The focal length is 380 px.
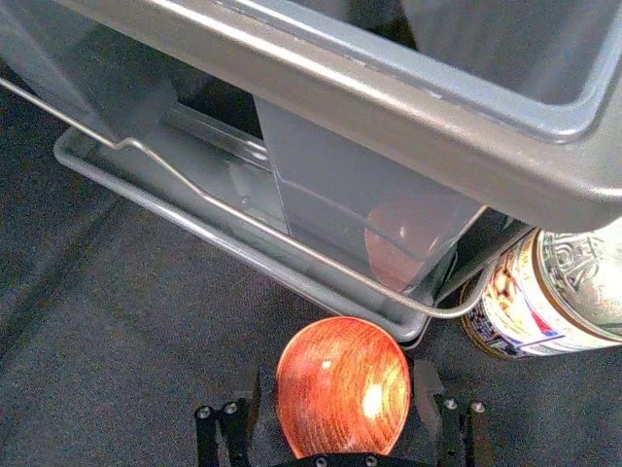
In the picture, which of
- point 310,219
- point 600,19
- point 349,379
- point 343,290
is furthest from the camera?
point 343,290

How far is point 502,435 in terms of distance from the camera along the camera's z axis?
181 millimetres

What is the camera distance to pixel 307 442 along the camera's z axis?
0.17m

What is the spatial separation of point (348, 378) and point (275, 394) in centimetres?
3.5

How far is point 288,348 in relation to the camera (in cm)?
17.2

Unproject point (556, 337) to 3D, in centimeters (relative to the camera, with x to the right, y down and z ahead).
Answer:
(8.5, 3.5, 13.0)

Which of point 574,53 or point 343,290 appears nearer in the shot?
point 574,53

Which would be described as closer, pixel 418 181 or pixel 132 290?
pixel 418 181

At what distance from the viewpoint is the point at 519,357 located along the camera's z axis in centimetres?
17.2

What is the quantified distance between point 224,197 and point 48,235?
107 mm

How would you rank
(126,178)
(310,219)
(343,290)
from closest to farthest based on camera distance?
(310,219) → (343,290) → (126,178)

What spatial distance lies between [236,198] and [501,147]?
0.591 ft

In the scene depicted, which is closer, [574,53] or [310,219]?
[574,53]

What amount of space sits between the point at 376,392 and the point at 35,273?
0.20 m

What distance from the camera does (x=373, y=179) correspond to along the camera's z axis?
0.292ft

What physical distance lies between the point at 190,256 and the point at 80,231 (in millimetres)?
70

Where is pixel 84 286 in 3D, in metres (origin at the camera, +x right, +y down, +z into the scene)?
(-0.126, 0.029, 0.212)

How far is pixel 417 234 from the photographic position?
4.04 inches

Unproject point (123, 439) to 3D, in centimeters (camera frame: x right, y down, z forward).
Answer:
(-9.2, 10.2, 18.8)

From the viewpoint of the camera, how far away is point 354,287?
0.19 m

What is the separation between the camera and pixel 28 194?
0.769 feet

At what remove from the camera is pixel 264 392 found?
7.54 inches

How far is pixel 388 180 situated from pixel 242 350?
0.470ft
